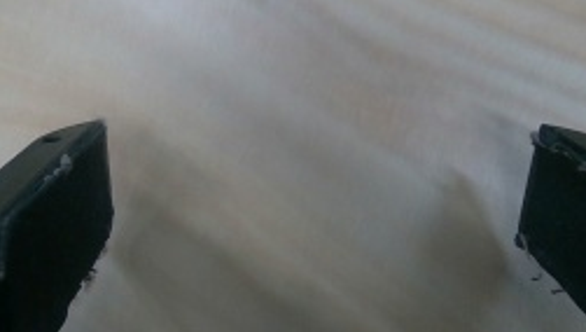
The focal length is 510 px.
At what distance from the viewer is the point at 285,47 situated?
0.12 metres

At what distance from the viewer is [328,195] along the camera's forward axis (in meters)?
0.11

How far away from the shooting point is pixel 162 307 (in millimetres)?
103

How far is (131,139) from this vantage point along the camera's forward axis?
11.0 cm

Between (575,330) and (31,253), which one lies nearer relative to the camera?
(31,253)

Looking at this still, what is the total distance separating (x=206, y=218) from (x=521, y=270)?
6.6 centimetres

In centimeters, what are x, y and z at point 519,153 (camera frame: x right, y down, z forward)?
(5.0, -0.3, 11.5)

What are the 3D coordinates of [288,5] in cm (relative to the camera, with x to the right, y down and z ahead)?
(-0.1, -3.8, 11.9)

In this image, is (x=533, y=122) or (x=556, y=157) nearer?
(x=556, y=157)

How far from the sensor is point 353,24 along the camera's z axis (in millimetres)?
119

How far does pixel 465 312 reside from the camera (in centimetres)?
10.7

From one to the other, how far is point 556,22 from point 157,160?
100 mm

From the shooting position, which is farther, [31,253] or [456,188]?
[456,188]

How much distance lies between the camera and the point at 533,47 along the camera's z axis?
0.397ft

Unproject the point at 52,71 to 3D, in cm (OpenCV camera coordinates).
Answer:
(-5.5, -2.2, 11.2)

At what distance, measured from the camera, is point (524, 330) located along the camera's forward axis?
107mm

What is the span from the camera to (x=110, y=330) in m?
0.10

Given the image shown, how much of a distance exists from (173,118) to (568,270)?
8.0 centimetres

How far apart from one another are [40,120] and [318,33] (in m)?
0.07
